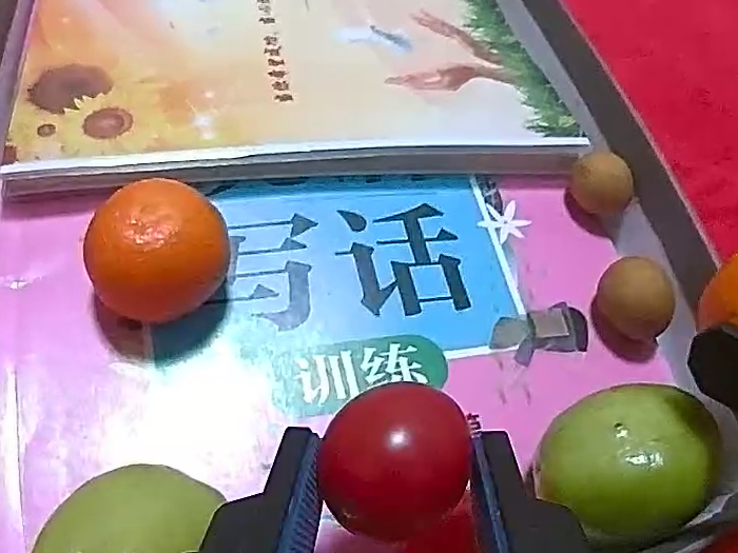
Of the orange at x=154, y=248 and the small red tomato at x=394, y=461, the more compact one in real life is the small red tomato.
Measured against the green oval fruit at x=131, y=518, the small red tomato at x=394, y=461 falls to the right in the image.
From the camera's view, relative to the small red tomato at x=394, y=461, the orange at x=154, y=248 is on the left.
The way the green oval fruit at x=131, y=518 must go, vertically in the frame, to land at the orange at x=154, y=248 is up.
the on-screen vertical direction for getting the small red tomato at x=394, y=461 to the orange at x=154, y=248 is up
